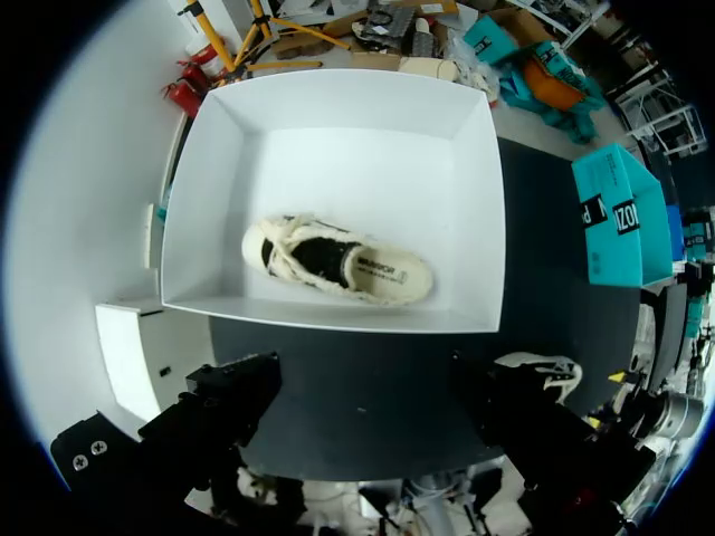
the spot at pixel (475,347) z distance from camera ... 13.8 inches.
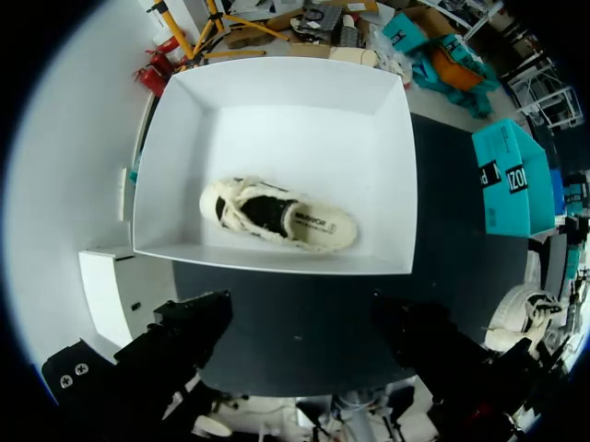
the spot at pixel (269,83) z distance from camera ... 10.5 inches.
